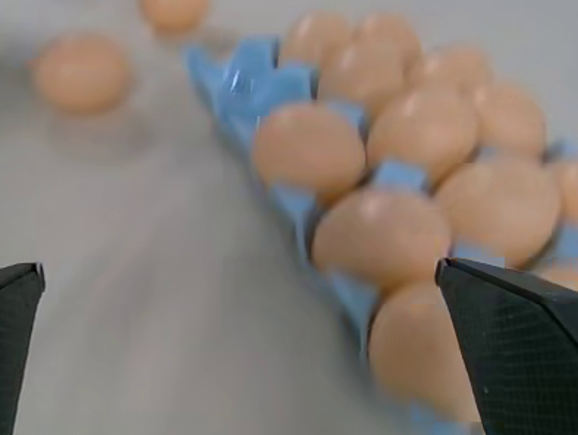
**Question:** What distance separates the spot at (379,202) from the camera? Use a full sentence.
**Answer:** The photo places the spot at (379,202) at a depth of 20.2 cm.

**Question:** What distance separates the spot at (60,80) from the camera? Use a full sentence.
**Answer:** The photo places the spot at (60,80) at a depth of 27.3 cm.

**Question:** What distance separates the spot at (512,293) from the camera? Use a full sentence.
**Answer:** The photo places the spot at (512,293) at a depth of 8.6 cm.

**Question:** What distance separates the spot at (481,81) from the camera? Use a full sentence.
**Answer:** The photo places the spot at (481,81) at a depth of 27.7 cm.

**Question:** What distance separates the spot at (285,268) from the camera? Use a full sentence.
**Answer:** The photo places the spot at (285,268) at a depth of 23.4 cm.

